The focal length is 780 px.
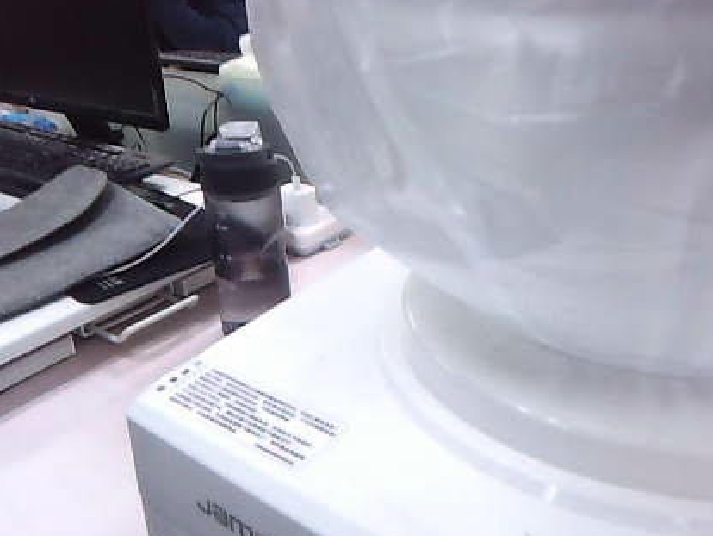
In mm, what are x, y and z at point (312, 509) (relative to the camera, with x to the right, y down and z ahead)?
(-14, 76, 249)

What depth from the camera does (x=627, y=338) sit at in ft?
0.719

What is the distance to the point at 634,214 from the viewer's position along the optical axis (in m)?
0.180

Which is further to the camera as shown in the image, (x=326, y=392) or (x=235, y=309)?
(x=235, y=309)

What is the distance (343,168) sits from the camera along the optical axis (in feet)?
0.830

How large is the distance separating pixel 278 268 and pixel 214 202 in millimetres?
89

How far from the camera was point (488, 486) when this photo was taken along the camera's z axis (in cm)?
24.9

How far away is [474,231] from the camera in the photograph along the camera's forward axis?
20.2 cm

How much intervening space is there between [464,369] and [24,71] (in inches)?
37.42

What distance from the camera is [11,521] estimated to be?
53.8cm

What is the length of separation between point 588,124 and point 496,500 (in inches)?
4.94

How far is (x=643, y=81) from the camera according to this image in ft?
0.538

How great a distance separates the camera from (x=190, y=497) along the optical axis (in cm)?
29.0

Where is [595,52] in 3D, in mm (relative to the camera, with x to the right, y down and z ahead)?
(49, -45, 166)

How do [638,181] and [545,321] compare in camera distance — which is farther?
[545,321]

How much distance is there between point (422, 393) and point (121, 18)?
727mm

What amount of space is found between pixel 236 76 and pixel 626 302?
945 millimetres

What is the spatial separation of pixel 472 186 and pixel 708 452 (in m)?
0.110

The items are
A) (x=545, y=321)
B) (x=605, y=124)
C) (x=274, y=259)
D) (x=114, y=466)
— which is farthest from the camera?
(x=274, y=259)

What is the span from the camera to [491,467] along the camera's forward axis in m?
0.254

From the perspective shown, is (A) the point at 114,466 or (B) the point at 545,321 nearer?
(B) the point at 545,321

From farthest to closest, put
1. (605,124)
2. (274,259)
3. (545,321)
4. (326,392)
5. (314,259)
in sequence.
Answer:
(314,259) → (274,259) → (326,392) → (545,321) → (605,124)

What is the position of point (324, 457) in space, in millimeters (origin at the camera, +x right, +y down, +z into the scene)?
(-11, 64, 267)
